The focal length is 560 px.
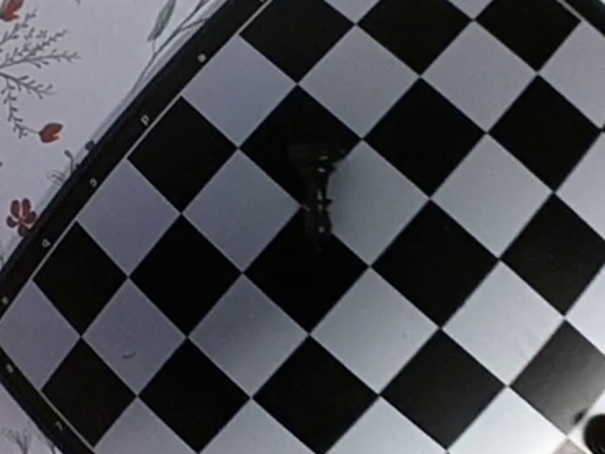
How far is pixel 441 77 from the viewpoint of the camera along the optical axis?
0.631ft

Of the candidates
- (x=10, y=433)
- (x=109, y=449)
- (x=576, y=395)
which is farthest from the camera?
(x=10, y=433)

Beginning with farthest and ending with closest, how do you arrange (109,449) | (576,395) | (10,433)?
(10,433) → (109,449) → (576,395)

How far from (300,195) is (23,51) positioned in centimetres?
15.6

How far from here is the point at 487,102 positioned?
0.190 meters

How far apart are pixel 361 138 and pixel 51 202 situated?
12.4 cm

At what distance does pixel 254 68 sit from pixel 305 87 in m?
0.021

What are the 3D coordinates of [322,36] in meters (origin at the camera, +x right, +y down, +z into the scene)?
(0.006, -0.070, 0.199)

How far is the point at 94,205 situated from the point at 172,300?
4.8 centimetres

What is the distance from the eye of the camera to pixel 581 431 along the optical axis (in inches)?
6.92

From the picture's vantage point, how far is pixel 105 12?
23.1cm

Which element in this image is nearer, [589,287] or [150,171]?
[589,287]

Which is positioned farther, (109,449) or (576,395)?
(109,449)

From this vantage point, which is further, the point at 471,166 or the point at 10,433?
the point at 10,433

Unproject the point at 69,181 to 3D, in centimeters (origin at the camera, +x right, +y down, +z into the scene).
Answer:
(-9.2, -1.7, 20.9)

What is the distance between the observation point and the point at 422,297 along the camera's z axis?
18.8 centimetres

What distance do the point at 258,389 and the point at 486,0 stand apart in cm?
16.7

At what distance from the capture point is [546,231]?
0.602ft

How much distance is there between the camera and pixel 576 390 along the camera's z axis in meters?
0.177

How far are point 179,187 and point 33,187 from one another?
7.9cm

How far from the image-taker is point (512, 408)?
180mm

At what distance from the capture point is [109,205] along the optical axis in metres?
0.205

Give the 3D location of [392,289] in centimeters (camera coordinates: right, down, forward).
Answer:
(3.1, 2.1, 18.9)
